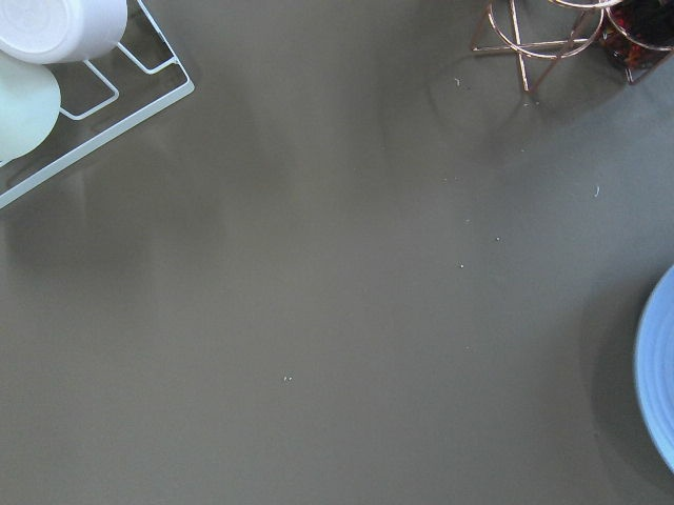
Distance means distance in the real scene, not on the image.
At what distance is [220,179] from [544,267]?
27.7cm

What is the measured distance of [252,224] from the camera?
407 millimetres

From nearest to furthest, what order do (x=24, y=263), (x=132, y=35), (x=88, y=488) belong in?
(x=88, y=488) < (x=24, y=263) < (x=132, y=35)

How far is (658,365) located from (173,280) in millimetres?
385

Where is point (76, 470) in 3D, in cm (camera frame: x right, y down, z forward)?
(-20.4, 16.9, 38.2)

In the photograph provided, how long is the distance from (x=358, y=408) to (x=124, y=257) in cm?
22.7

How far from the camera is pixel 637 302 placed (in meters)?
0.39

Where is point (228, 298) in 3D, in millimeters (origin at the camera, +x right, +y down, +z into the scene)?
(-89, 35, 399)

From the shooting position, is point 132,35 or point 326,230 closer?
point 326,230

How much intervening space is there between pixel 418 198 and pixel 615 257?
16.5cm

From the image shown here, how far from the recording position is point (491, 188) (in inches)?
16.01

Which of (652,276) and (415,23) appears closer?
(652,276)

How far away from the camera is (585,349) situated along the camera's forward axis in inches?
15.18

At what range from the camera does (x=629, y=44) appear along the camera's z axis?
0.39m

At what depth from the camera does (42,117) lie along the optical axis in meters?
0.33

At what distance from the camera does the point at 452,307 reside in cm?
39.3

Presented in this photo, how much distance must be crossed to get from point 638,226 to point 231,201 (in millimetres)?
336

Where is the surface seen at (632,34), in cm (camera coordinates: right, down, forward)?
(22.8, -17.1, 37.6)

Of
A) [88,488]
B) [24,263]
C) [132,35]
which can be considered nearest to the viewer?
[88,488]

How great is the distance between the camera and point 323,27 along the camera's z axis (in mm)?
432

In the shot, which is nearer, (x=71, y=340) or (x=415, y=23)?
(x=71, y=340)

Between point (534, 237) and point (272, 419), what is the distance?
0.840 ft

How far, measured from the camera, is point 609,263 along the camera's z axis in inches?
15.56
